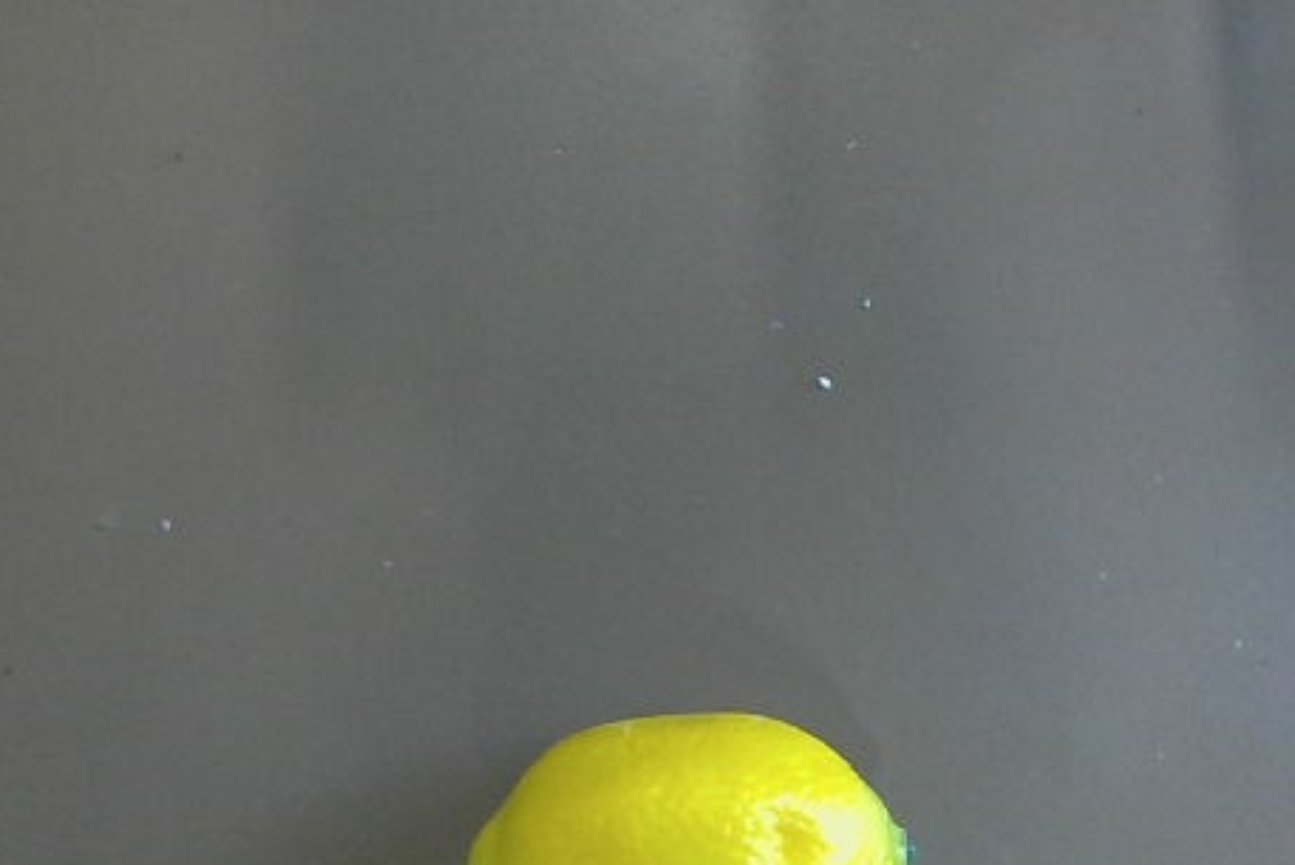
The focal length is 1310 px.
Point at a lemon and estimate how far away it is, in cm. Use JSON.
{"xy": [658, 832], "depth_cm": 26.0}
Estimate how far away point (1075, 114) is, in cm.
35.4
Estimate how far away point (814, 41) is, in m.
0.356
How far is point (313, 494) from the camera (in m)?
0.329
